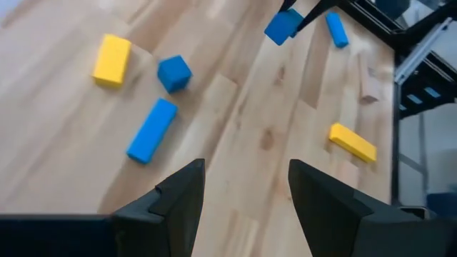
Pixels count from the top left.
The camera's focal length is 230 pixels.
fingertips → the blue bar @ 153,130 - 0.178 meters.
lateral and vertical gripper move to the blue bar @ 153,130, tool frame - Left 0.096 meters and down 0.033 meters.
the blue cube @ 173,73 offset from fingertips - Left 0.078 meters, up 0.025 meters and forward 0.186 meters.
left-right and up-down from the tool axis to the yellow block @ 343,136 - Right 0.175 meters and down 0.083 meters.
